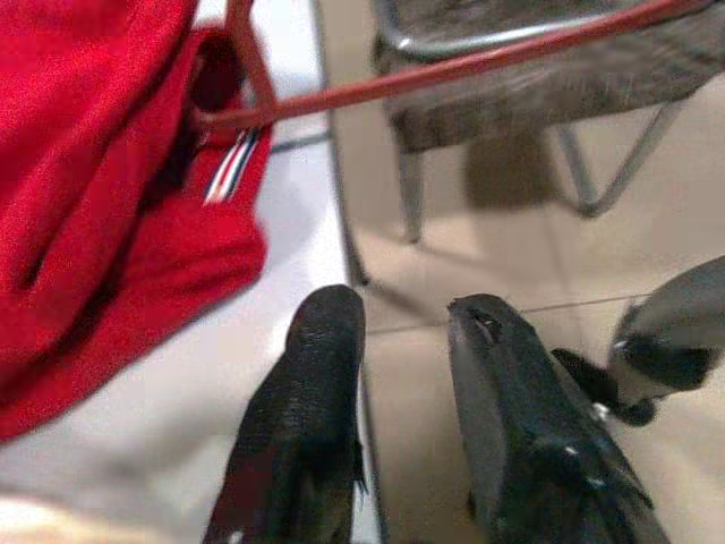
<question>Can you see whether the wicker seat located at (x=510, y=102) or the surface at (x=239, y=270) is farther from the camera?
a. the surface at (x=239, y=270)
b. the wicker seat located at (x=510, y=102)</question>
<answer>b</answer>
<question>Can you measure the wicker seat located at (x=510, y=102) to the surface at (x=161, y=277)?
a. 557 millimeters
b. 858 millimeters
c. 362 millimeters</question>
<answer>a</answer>
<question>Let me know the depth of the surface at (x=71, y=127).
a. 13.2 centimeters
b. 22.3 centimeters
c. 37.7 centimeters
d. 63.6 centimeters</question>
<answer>a</answer>
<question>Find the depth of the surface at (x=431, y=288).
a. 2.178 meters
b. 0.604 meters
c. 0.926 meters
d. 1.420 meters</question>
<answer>c</answer>
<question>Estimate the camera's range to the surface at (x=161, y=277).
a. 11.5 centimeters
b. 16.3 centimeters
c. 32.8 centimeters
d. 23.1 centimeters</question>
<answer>b</answer>
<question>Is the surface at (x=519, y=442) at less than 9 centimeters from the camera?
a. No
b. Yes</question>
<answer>b</answer>
